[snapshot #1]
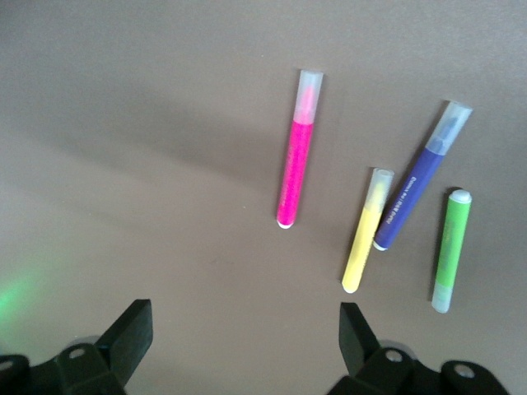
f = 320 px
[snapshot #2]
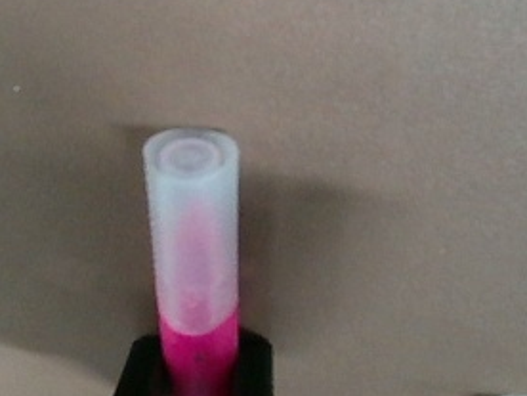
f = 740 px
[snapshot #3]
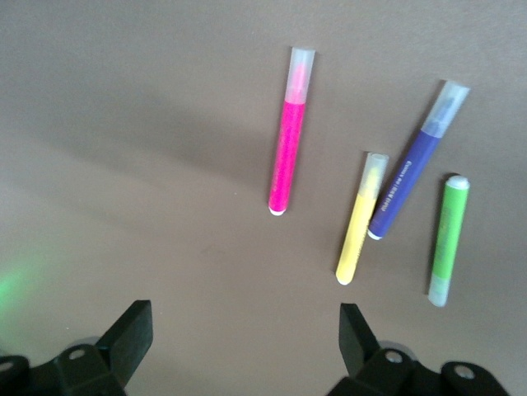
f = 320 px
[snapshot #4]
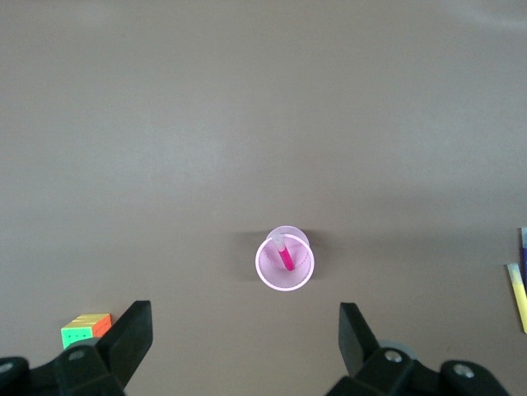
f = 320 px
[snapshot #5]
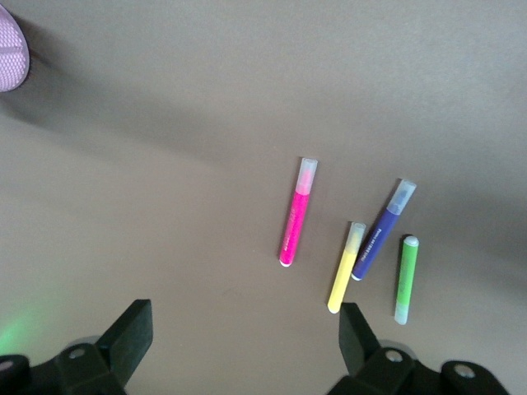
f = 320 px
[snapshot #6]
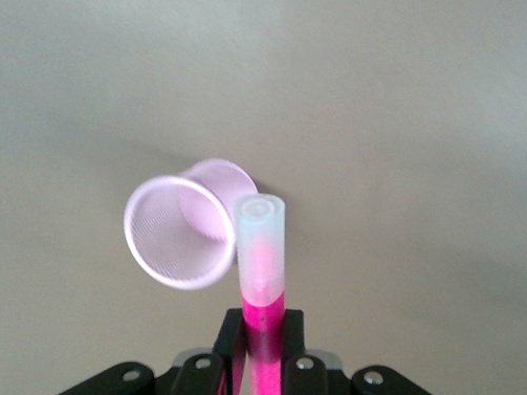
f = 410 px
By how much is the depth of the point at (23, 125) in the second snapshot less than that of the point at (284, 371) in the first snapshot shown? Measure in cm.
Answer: 29.5 cm
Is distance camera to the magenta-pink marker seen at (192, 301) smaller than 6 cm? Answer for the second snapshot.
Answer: No
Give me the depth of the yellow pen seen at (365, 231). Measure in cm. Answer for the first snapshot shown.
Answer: 27.5 cm
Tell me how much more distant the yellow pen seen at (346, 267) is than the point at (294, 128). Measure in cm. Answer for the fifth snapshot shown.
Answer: 6.6 cm
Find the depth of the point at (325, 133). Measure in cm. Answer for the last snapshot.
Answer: 36.8 cm
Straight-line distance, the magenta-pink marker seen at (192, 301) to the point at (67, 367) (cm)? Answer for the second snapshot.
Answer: 4.8 cm
